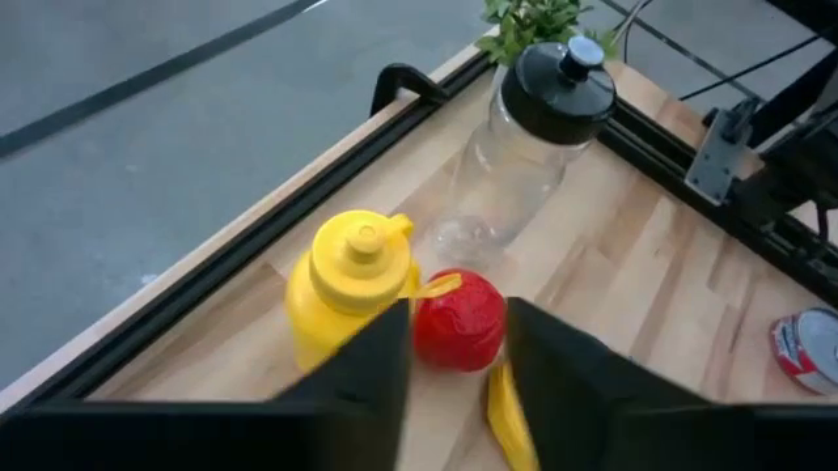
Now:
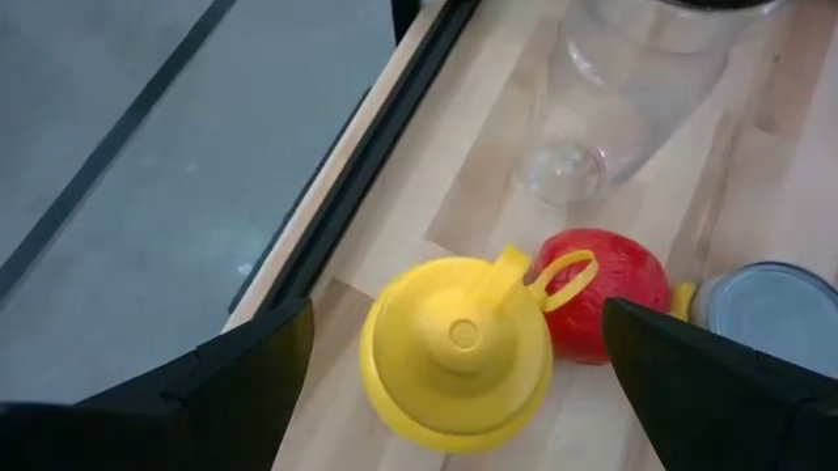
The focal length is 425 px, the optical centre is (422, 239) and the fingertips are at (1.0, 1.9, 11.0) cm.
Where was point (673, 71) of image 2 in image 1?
[527, 172]
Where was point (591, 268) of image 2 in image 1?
[458, 280]
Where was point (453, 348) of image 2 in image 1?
[360, 238]
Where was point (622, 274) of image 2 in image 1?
[478, 298]
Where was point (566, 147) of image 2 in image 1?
[470, 222]
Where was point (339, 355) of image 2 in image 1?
[251, 321]
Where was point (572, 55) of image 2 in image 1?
[476, 151]
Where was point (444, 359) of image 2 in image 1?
[354, 242]
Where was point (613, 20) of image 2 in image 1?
[497, 134]
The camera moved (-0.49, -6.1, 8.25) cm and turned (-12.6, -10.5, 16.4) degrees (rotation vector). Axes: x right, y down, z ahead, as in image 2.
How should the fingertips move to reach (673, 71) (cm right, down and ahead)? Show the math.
Same point in image 1: (527, 172)
Lens distortion: small
With the camera's turn undone = (527, 172) rotated by (12.6, 10.5, -16.4) degrees = (583, 21)
Disparity in x = 583 - 673 = -90 px
Pixels from centre = 583 - 422 = 161 px
Depth = (focal length × move right - pixels from centre × move ahead) / disparity = (425 × (-0.49) - 161 × 8.25) / (-90) = (-208.25 - 1328.25) / (-90) = -1536.5 / (-90) = 17.1 cm
Right of the camera ≈ 10.2 cm
Down from the camera ≈ -6.9 cm
Offset = (right, down, depth) - fingertips = (10.2, -6.9, 17.1) - (1.0, 1.9, 11.0) = (9.2, -8.8, 6.1) cm
Is that point where the fingertips would close? no
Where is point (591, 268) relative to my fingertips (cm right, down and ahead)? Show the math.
Same point in image 1: (458, 280)
Lens distortion: small
With the camera's turn undone = (458, 280) rotated by (12.6, 10.5, -16.4) degrees = (535, 163)
Disparity in y = 163 - 268 = -105 px
Pixels from centre = 163 - 239 = -76 px
Depth = (focal length × move down - pixels from centre × move ahead) / disparity = (425 × (-6.1) - (-76) × 8.25) / (-105) = (-2592.5 - (-627)) / (-105) = -1965.5 / (-105) = 18.7 cm
Right of the camera = (x - centre x) × depth / focal length = (591 - 422) × 18.7 / 425 = 7.4 cm
Down from the camera = (y - centre y) × depth / focal length = (268 - 239) × 18.7 / 425 = 1.3 cm
Offset = (right, down, depth) - fingertips = (7.4, 1.3, 18.7) - (1.0, 1.9, 11.0) = (6.4, -0.6, 7.7) cm
Is that point where the fingertips would close? no
